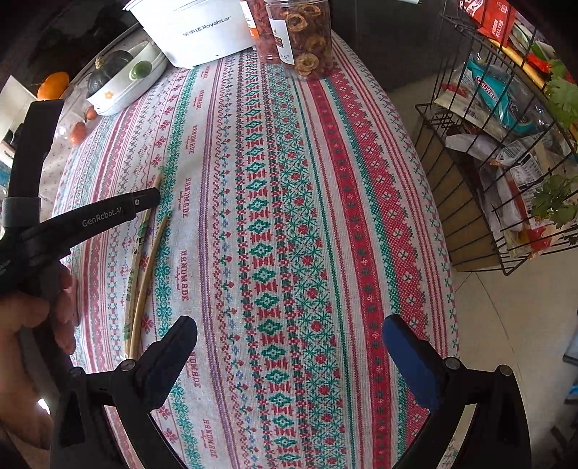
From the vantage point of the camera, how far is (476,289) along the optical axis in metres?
0.39

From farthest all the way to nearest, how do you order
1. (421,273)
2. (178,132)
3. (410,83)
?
1. (410,83)
2. (178,132)
3. (421,273)

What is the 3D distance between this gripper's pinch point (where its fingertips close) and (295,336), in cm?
2.1

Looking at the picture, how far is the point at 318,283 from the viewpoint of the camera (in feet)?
0.47

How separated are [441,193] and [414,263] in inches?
11.27

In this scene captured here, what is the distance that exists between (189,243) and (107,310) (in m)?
0.13

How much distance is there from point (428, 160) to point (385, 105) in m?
0.21

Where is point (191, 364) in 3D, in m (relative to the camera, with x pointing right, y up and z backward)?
(-0.078, -0.087, -0.147)

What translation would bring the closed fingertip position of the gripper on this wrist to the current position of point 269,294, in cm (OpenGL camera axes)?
(-1.5, 0.9, -1.9)

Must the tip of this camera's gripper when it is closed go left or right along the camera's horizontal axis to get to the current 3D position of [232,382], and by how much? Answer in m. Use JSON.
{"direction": "left", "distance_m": 0.043}

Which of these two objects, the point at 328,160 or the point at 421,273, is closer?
the point at 421,273

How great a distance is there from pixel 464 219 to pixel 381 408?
12.53 inches

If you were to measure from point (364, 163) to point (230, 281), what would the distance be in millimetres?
134

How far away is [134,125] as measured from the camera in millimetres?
225

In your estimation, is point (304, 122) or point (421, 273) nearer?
point (421, 273)

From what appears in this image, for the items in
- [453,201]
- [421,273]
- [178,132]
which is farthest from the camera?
[453,201]

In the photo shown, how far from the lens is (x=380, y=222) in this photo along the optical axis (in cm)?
14.2

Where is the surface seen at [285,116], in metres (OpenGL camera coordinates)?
(-0.005, 0.128, -0.180)

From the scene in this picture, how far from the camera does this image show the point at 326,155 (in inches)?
6.38

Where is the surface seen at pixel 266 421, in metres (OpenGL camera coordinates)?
(-0.017, -0.122, -0.127)

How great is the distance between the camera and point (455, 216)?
0.983 ft

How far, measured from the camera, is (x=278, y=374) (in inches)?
5.34

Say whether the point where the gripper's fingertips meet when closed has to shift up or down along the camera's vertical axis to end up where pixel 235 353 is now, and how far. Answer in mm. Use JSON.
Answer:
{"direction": "down", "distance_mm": 34}

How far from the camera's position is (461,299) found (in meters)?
0.40

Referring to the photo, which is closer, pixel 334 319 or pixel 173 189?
pixel 334 319

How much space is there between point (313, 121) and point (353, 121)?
3.6 centimetres

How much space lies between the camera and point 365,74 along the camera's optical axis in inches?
6.96
